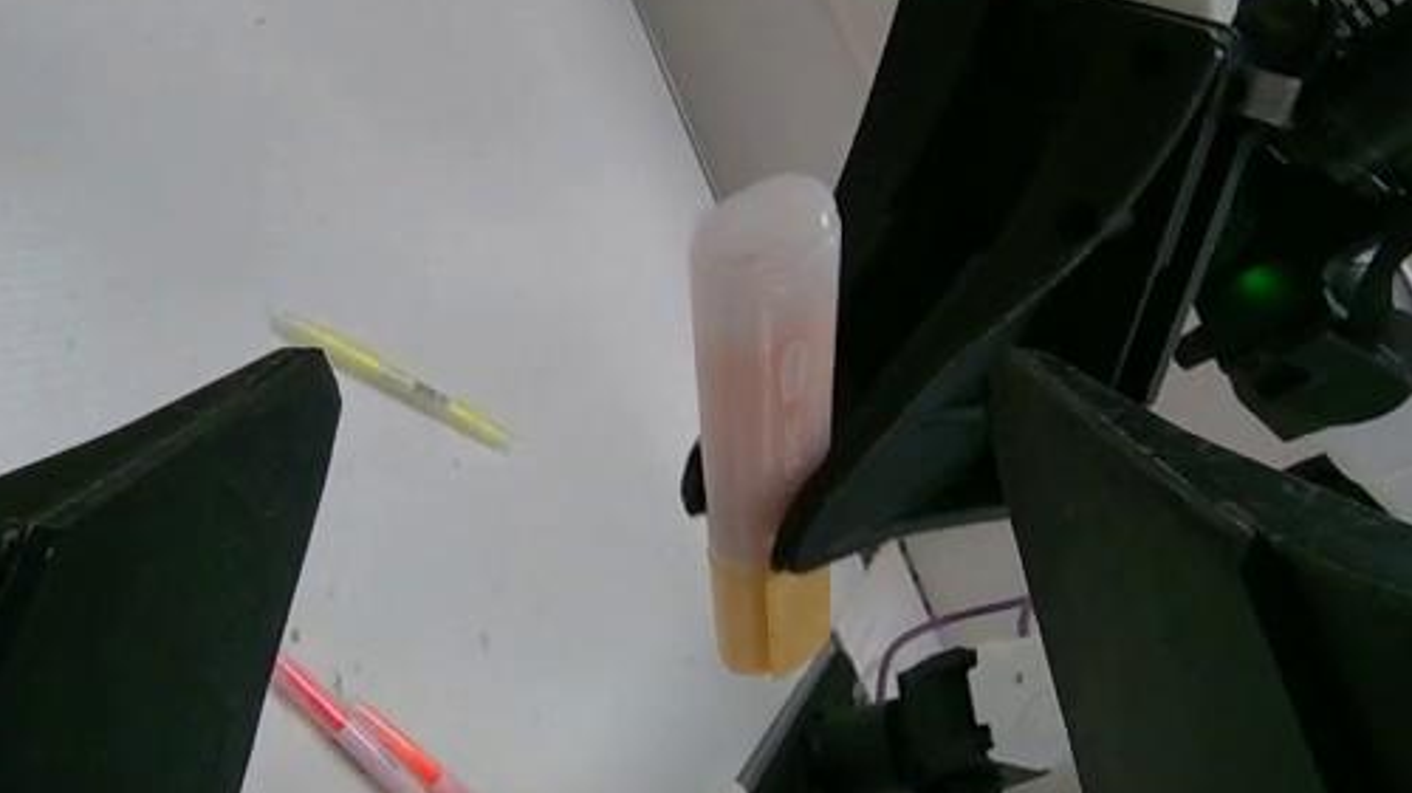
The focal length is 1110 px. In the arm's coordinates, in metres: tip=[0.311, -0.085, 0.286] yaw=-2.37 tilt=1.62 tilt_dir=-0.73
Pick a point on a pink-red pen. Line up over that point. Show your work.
Pink-red pen: pixel (303, 689)
Where the gripper would land: left of the image
Error right in the image ≈ 0.162 m
Error up in the image ≈ 0.073 m
Image right, in the arm's axes = (cos(yaw), sin(yaw)) = (cos(-2.37), sin(-2.37)) = (-0.717, -0.697)
Image up, in the arm's axes = (-sin(yaw), cos(yaw)) = (0.697, -0.717)
Move = error right · image right + error up · image up = 0.162 · (-0.717, -0.697) + 0.073 · (0.697, -0.717) = (-0.065, -0.165) m
Target = tip + move = (0.311, -0.085) + (-0.065, -0.165) = (0.246, -0.250) m
Length of the move = √((-0.065)² + (-0.165)²) = 0.177 m
Lined up already (within 0.02 m)? 0.177 ≥ 0.02, so no
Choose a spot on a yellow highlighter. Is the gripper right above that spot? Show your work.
Yellow highlighter: pixel (422, 399)
Where the gripper would land: left of the image
Error right in the image ≈ 0.186 m
Error up in the image ≈ 0.220 m
Image right, in the arm's axes = (cos(yaw), sin(yaw)) = (cos(-2.37), sin(-2.37)) = (-0.717, -0.697)
Image up, in the arm's axes = (-sin(yaw), cos(yaw)) = (0.697, -0.717)
Move = error right · image right + error up · image up = 0.186 · (-0.717, -0.697) + 0.220 · (0.697, -0.717) = (0.020, -0.287) m
Target = tip + move = (0.311, -0.085) + (0.020, -0.287) = (0.331, -0.372) m
Length of the move = √(0.020² + (-0.287)²) = 0.288 m
Lined up (within 0.02 m)? 0.288 ≥ 0.02, so no
